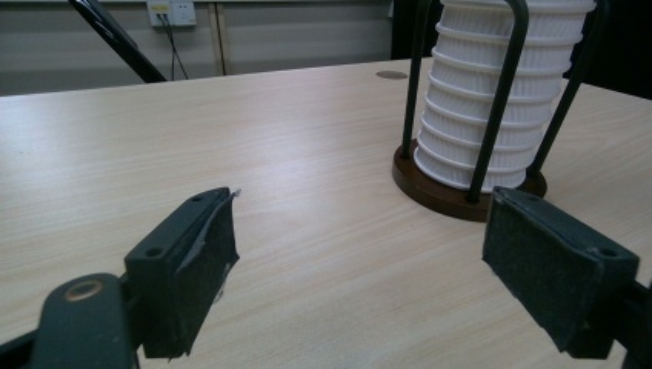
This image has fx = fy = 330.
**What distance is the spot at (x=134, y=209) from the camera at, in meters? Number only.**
0.214

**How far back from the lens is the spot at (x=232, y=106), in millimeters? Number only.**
376

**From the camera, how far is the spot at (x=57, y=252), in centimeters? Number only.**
18.1

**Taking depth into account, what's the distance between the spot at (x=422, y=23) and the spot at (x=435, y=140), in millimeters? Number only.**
73

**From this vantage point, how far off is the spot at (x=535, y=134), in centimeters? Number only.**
20.1

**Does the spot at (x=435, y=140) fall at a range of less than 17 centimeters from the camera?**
No

